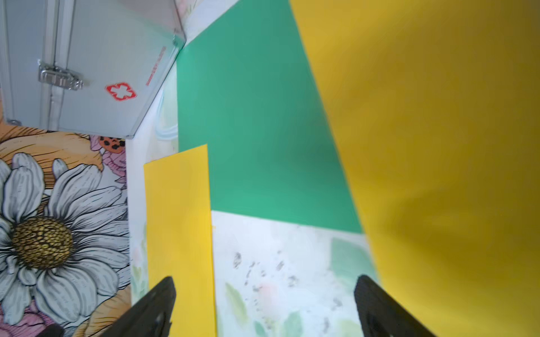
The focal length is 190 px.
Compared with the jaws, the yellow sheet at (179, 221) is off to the left.
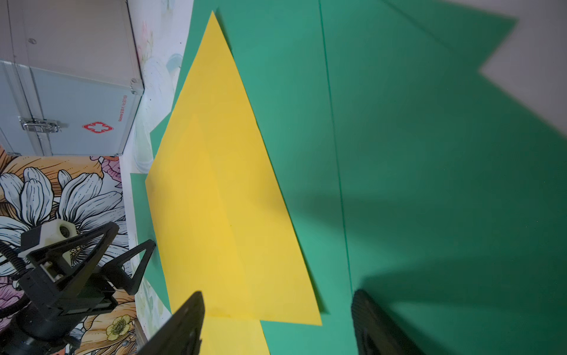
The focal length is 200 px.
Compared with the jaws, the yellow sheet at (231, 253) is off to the left.
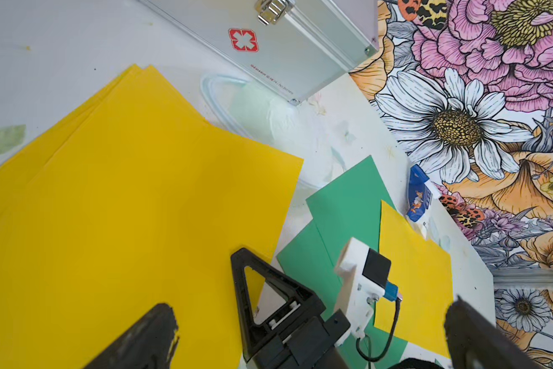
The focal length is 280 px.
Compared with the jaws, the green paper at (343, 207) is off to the right.
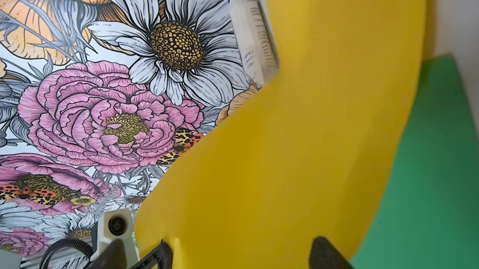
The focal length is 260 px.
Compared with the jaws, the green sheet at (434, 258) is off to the right.
